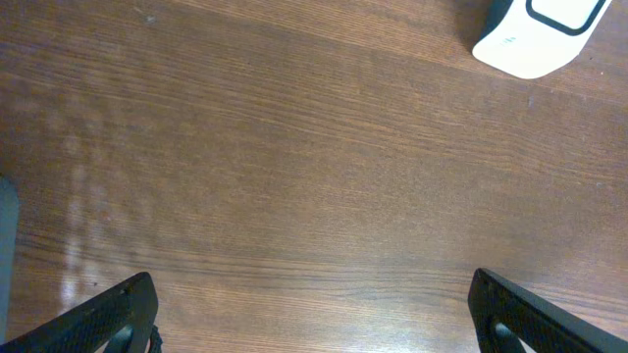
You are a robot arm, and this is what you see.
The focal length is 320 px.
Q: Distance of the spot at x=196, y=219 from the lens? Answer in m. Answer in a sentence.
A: The spot at x=196, y=219 lies at roughly 0.322 m from the camera.
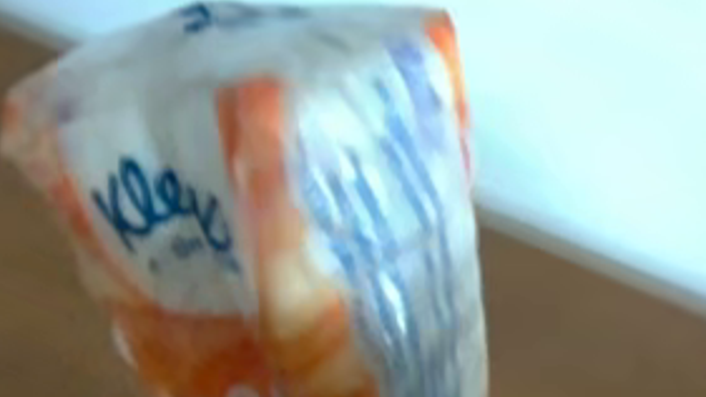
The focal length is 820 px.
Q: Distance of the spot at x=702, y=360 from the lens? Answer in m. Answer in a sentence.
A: The spot at x=702, y=360 lies at roughly 0.405 m from the camera.
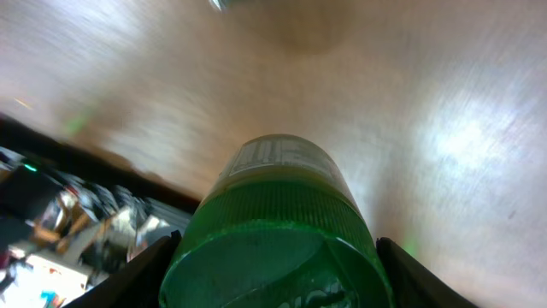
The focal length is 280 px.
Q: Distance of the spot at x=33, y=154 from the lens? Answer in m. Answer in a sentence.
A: The spot at x=33, y=154 lies at roughly 0.348 m from the camera.
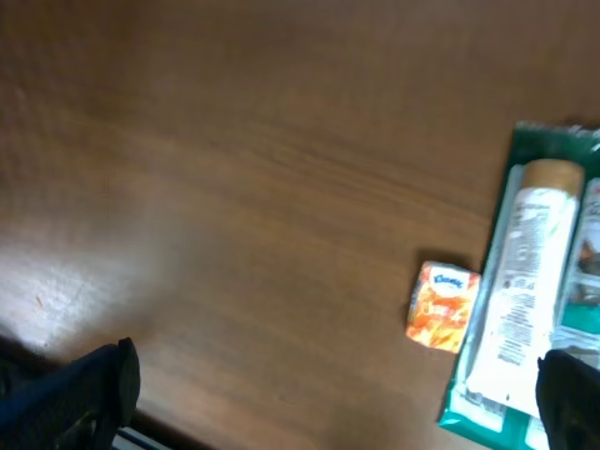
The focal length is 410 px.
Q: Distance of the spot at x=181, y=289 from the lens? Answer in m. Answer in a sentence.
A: The spot at x=181, y=289 lies at roughly 0.473 m from the camera.
